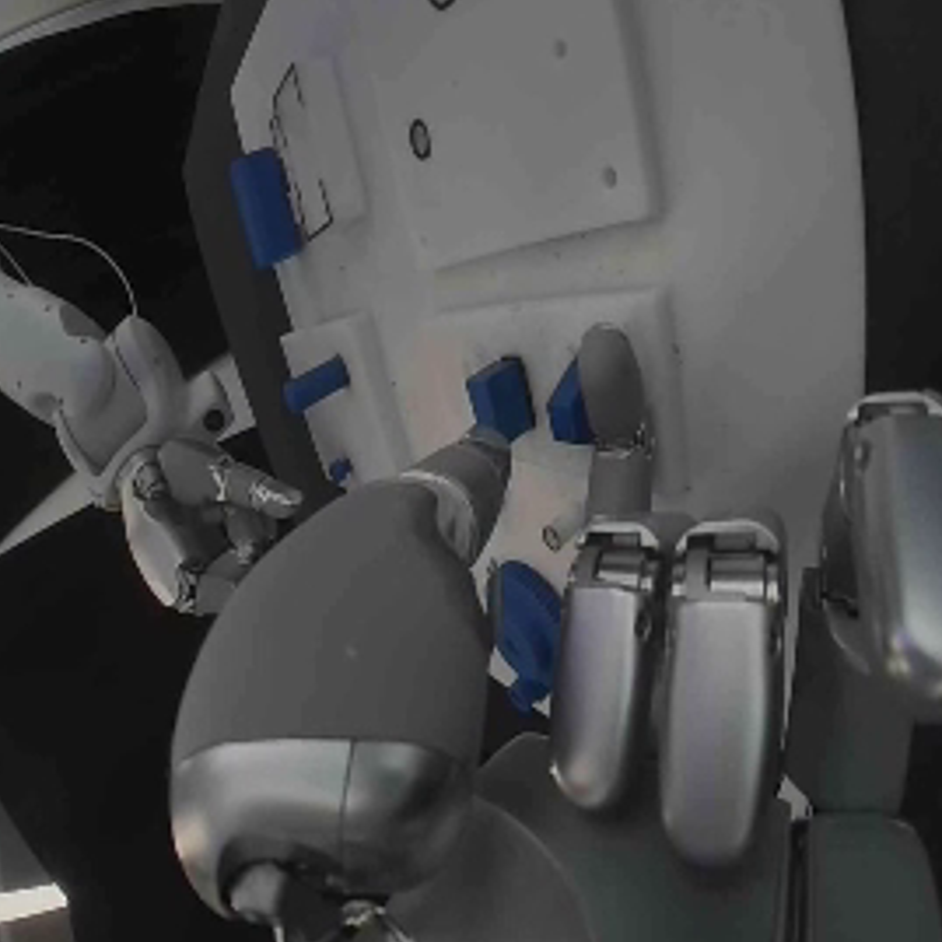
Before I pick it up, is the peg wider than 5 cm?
no
